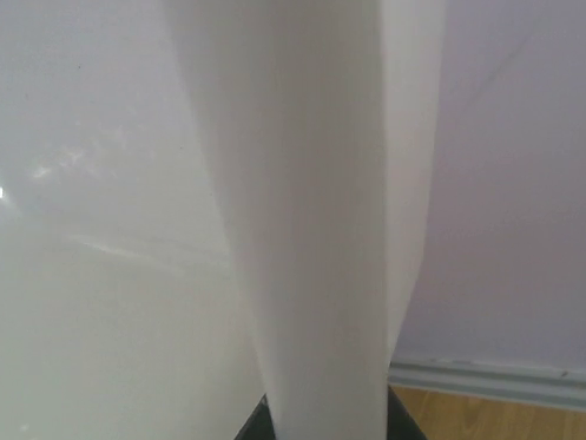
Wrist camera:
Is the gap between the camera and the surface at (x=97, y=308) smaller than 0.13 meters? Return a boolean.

False

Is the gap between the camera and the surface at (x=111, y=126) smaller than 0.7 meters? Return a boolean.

True

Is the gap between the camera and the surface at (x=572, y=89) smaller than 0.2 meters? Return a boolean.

False

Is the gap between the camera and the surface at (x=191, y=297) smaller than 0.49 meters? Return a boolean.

True

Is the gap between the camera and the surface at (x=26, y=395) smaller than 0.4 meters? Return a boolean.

True

